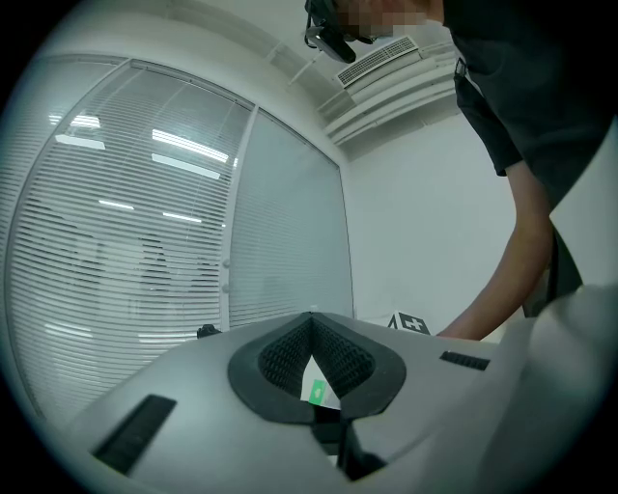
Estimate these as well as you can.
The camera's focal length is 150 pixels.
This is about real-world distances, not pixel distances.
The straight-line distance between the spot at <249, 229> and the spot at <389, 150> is 183.2 cm.
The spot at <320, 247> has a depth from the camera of 110.9 cm.
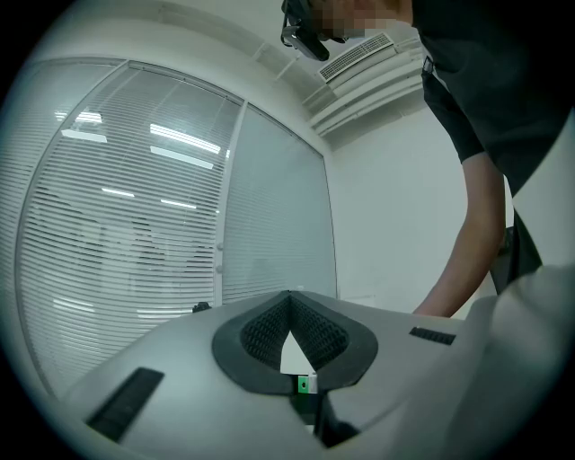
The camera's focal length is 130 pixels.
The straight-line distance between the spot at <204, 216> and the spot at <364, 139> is 202.1 cm.
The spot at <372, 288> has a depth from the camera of 114.8 cm.
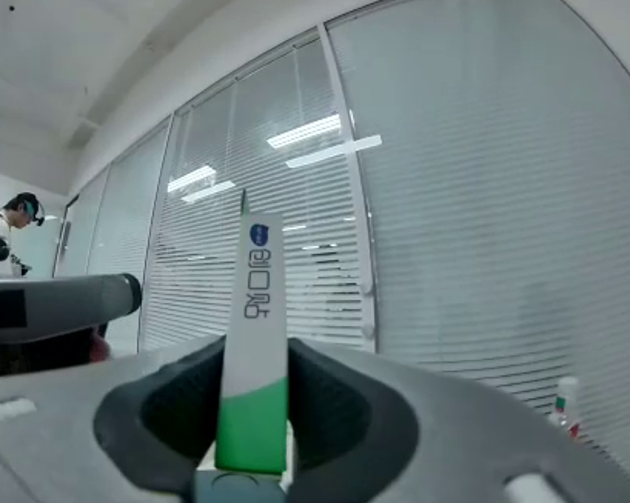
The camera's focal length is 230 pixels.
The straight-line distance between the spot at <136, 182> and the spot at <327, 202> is 143.9 cm.
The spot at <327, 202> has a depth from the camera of 73.8 cm.
